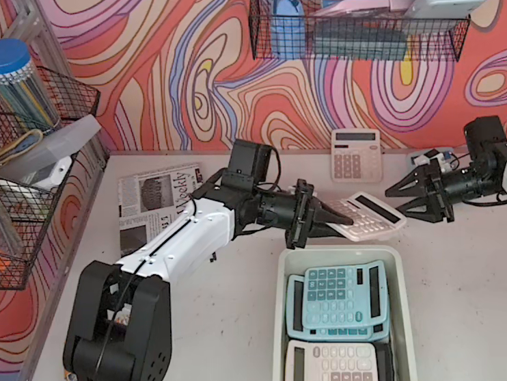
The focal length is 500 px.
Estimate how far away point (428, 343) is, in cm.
92.3
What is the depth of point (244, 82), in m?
1.119
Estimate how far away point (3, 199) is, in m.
0.728
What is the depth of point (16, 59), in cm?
70.4
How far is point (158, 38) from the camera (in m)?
1.031
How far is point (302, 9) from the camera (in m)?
0.809
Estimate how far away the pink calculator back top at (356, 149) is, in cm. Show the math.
Edge pixels: (330, 149), (381, 149)
Real size ≈ 12.4 cm
Size in pixels = 381 − 330 = 51 px
Distance from the camera = focal length × real size / size in pixels = 500 × 12.4 / 51 = 121.6 cm
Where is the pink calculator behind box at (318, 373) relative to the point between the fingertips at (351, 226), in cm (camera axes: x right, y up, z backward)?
-5.4, -23.4, 1.5
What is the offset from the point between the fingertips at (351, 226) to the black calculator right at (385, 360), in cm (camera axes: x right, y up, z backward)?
5.5, -21.9, 0.0
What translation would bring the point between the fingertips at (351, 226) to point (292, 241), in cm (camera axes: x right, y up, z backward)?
-9.3, -2.1, 3.9
